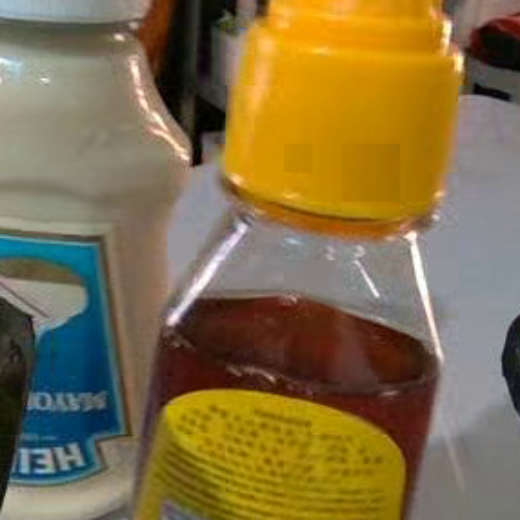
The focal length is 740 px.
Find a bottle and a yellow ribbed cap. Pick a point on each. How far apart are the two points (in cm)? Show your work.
Bottle: pixel (40, 151), depth ≈ 14.0 cm
Yellow ribbed cap: pixel (340, 130), depth ≈ 9.4 cm
Gap across the image ≈ 5.0 cm
Depth gap = 14.0 - 9.4 = 4.6 cm
Total distance = √(gap across the image² + depth gap²) = √(5.0² + 4.6²) = 6.8 cm
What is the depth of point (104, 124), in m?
0.143
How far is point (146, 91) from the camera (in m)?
0.152
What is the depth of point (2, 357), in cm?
8.2
